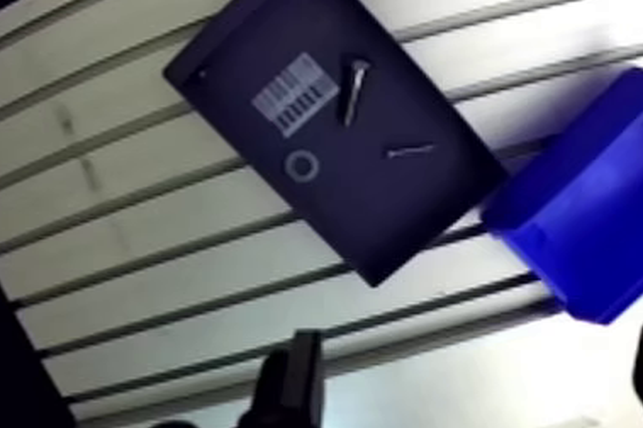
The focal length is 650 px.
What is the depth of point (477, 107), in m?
0.440
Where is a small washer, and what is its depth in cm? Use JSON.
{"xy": [304, 165], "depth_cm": 44.7}
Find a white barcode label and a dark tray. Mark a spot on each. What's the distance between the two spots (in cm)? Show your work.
White barcode label: pixel (292, 94), depth ≈ 42.8 cm
Dark tray: pixel (382, 214), depth ≈ 46.2 cm
Gap in the image plane ≈ 10.0 cm
Depth gap = 46.2 - 42.8 = 3.4 cm
Total distance = √(gap in the image plane² + depth gap²) = √(10.0² + 3.4²) = 10.6 cm
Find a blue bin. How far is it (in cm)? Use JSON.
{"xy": [621, 194], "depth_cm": 46.6}
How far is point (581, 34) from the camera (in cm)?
41.9
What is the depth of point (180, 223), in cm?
47.0
